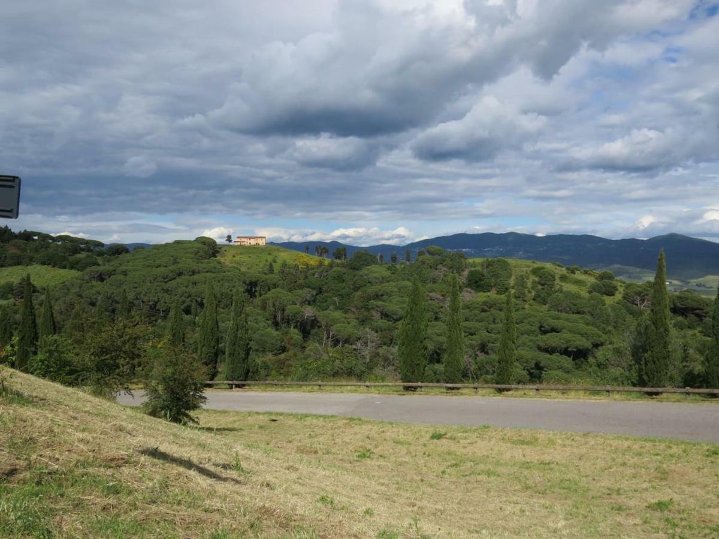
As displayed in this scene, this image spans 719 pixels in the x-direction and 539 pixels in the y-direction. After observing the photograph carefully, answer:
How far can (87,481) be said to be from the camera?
5.12 meters

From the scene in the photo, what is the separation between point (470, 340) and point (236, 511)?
59.8 meters

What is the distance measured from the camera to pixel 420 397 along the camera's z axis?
2378 centimetres

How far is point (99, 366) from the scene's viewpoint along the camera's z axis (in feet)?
57.3

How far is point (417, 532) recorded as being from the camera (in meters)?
6.50

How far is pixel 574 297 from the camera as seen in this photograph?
79.2m

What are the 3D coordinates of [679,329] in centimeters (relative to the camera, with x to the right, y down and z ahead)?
(4063, 758, 6800)

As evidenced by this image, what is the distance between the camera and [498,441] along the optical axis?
603 inches

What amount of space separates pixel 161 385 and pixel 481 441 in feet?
30.3

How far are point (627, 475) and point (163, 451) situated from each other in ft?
33.5

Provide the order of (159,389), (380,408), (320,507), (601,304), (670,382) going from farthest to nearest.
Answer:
(601,304), (670,382), (380,408), (159,389), (320,507)

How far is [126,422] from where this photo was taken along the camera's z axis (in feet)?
30.4

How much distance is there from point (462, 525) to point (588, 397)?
15.7m

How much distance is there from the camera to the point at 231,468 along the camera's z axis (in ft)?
25.6

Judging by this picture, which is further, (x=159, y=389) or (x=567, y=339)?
(x=567, y=339)

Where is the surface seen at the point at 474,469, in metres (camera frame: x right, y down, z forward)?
(2.84, 4.94, 13.20)

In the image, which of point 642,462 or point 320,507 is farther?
point 642,462

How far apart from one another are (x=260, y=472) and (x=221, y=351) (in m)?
63.9

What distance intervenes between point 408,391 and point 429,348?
102 feet

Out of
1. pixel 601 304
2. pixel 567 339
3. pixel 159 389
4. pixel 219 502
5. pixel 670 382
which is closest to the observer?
pixel 219 502

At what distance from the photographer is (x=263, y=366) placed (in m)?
60.7

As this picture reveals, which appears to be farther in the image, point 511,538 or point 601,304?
point 601,304

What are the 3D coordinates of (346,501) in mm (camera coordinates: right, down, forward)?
(-185, 3329, 7672)
